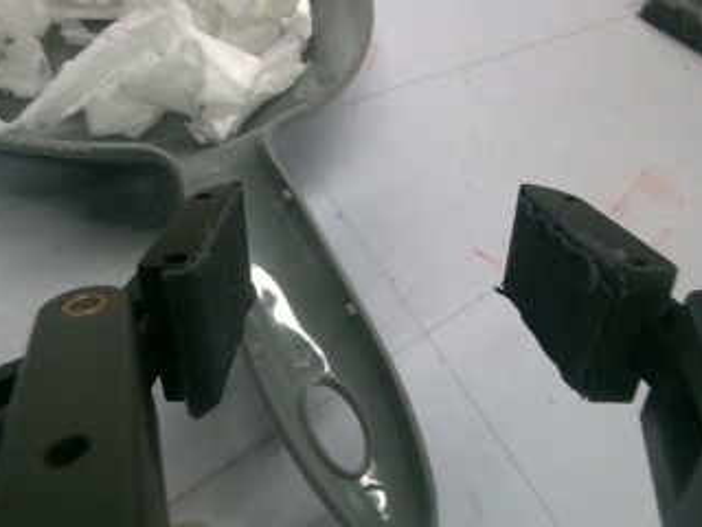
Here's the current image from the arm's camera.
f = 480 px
<question>Tell me how far into the scene point (354, 132) sits, measured from the camera. Use a full sentence.</question>
<answer>From the viewpoint of this photo, point (354, 132) is 17.6 cm away.</answer>
<question>Find the distance between point (646, 73) and point (529, 207). Use a full sentence.</question>
<answer>The distance separating point (646, 73) and point (529, 207) is roughly 21.9 cm.</answer>
<question>Say the depth of point (99, 176). Use a full sentence.</question>
<answer>The camera is separated from point (99, 176) by 14.0 cm.</answer>
<question>Can you see whether point (667, 216) or point (529, 207) is farther from the camera? Use a full sentence.</question>
<answer>When point (667, 216) and point (529, 207) are compared by camera distance, the farther is point (667, 216).</answer>
<question>closer to camera: point (646, 73) or point (251, 477)? Use a full sentence.</question>
<answer>Checking point (646, 73) against point (251, 477), the one with less depth is point (251, 477).</answer>
<question>What distance separates point (126, 91) from the camera? Use a full sentence.</question>
<answer>From the look of it, point (126, 91) is 13.5 cm from the camera.</answer>
<question>Estimate how far point (251, 477) lies from point (354, 132) in the physical scene. Use a full sentence.</question>
<answer>The distance separating point (354, 132) and point (251, 477) is roughly 12.0 cm.</answer>
<question>Estimate the distance that separates point (667, 216) and point (126, 91). Use a full sentence.</question>
<answer>distance from point (667, 216) to point (126, 91) is roughly 21.7 cm</answer>
